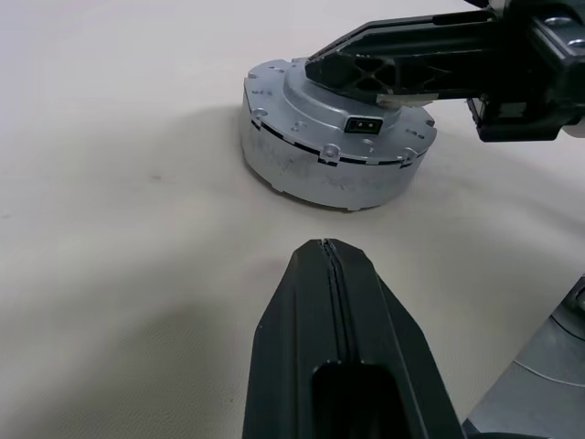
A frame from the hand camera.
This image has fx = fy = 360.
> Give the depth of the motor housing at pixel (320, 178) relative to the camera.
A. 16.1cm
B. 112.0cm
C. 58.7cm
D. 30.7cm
A. 16.1cm
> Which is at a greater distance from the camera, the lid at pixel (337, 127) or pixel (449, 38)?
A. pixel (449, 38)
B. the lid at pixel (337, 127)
B. the lid at pixel (337, 127)
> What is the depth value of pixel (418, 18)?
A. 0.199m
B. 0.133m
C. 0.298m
B. 0.133m
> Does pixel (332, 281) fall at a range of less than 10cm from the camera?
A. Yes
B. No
A. Yes
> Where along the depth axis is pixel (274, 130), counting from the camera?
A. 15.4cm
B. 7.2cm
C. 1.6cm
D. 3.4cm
A. 15.4cm
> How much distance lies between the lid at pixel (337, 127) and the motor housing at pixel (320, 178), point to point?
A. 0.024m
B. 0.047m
A. 0.024m
